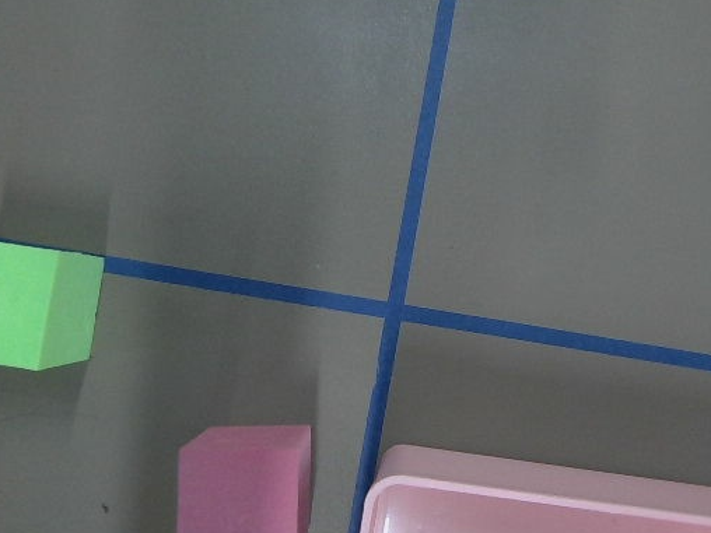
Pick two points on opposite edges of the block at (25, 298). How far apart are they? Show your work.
Real size ≈ 6.0 cm
Endpoints: (15, 367), (33, 246)
Size in pixels = √((33 - 15)² + (367 - 246)²) = 122 px
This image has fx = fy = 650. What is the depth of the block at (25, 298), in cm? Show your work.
Distance from the camera = focal length · real size / size in pixels = 650 · 6.0 / 122 = 32.0 cm
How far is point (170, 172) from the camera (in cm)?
38.6
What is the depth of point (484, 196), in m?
0.397
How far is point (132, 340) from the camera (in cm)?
38.3
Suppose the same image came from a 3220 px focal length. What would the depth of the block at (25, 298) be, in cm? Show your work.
Distance from the camera = focal length · real size / size in pixels = 3220 · 6.0 / 122 = 158.4 cm
